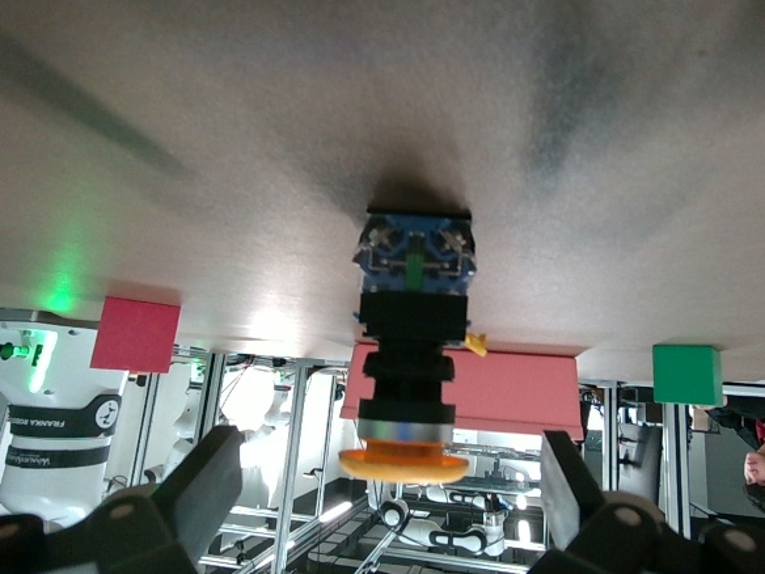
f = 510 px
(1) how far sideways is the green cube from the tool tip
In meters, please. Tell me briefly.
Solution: I'd say 0.239 m to the right.
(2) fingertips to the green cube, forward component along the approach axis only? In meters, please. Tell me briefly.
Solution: 0.273 m ahead.
